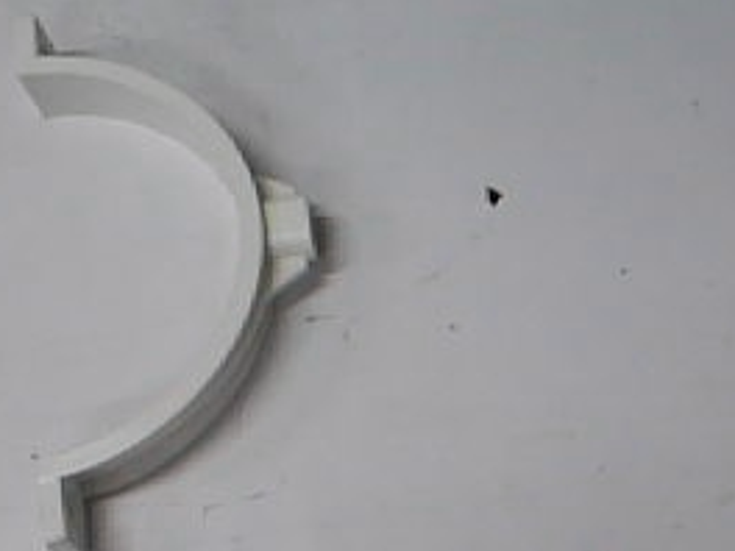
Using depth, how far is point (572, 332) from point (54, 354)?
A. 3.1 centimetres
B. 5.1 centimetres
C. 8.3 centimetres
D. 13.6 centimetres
D
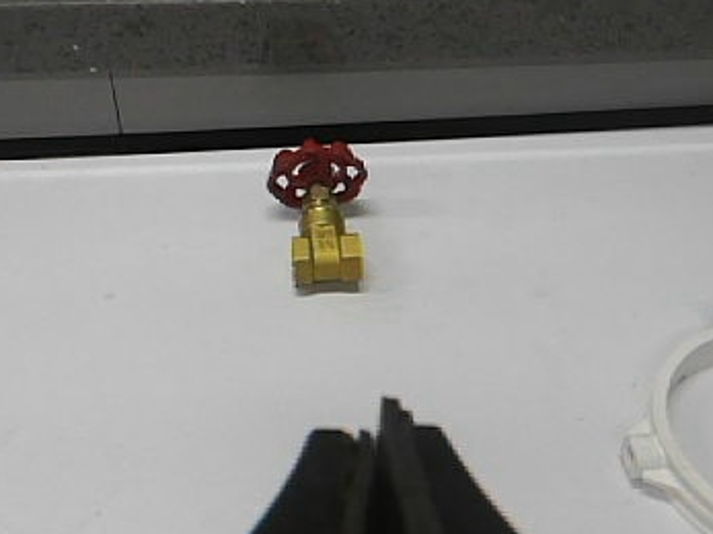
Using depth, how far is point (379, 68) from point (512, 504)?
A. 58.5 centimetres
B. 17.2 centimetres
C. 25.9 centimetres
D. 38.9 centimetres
C
